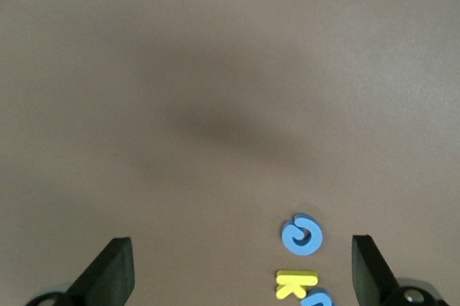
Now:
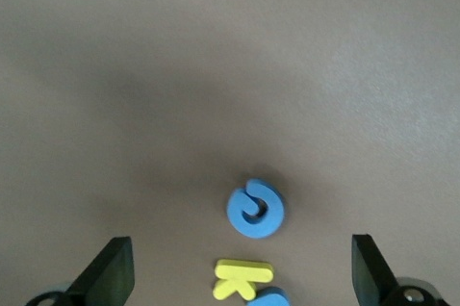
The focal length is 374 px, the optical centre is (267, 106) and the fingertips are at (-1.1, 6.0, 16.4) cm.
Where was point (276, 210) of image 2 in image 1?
[317, 235]
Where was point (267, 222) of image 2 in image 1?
[311, 244]
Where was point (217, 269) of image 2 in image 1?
[278, 278]
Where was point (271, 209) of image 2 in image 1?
[313, 234]
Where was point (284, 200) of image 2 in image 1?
[322, 227]
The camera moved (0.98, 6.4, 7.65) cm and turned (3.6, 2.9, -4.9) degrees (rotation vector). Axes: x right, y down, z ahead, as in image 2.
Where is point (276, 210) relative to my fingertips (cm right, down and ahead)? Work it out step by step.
In image 1: (317, 235)
Lens distortion: small
Corrected for the turn = (317, 235) rotated by (-3.6, -2.9, 4.9) degrees = (286, 264)
Disparity in y = 264 - 210 = 54 px
Pixels from centre = 264 - 106 = 158 px
Depth = (focal length * move down - pixels from centre * move ahead) / disparity = (374 * 6.4 - 158 * 7.65) / 54 = (2393.6 - 1208.7) / 54 = 1184.9 / 54 = 21.9 cm
Right of the camera = (x - centre x) * depth / focal length = (276 - 267) * 21.9 / 374 = 0.5 cm
Down from the camera = (y - centre y) * depth / focal length = (210 - 106) * 21.9 / 374 = 6.1 cm
From the fingertips = (right, down, depth) - fingertips = (0.5, 6.1, 21.9) - (-1.1, 6.0, 16.4) = (1.6, 0.1, 5.5) cm
Between the fingers? no
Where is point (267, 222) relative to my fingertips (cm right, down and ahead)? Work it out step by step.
In image 1: (311, 244)
Lens distortion: small
Corrected for the turn = (311, 244) rotated by (-3.6, -2.9, 4.9) degrees = (280, 273)
Disparity in y = 273 - 222 = 51 px
Pixels from centre = 273 - 106 = 167 px
Depth = (focal length * move down - pixels from centre * move ahead) / disparity = (374 * 6.4 - 167 * 7.65) / 51 = (2393.6 - 1277.55) / 51 = 1116.05 / 51 = 21.9 cm
Right of the camera = (x - centre x) * depth / focal length = (267 - 267) * 21.9 / 374 = 0.0 cm
Down from the camera = (y - centre y) * depth / focal length = (222 - 106) * 21.9 / 374 = 6.8 cm
From the fingertips = (right, down, depth) - fingertips = (0.0, 6.8, 21.9) - (-1.1, 6.0, 16.4) = (1.1, 0.8, 5.5) cm
Between the fingers? no
